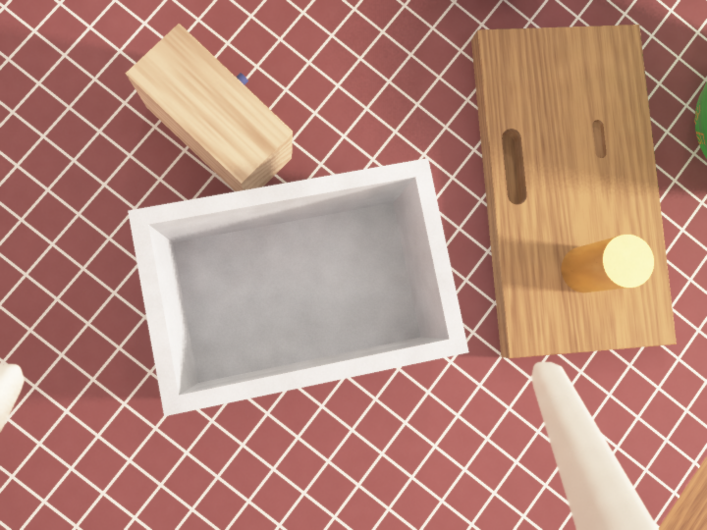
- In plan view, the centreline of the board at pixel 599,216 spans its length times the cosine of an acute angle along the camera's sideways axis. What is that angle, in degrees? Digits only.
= 86
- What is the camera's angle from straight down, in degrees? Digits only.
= 8
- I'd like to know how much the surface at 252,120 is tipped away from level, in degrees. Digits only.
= 0
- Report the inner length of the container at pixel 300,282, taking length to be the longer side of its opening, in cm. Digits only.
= 12.9
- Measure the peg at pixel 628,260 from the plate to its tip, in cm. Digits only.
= 5.3
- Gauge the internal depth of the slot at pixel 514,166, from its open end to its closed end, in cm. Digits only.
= 1.3
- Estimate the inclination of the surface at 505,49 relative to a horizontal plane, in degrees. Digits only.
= 0
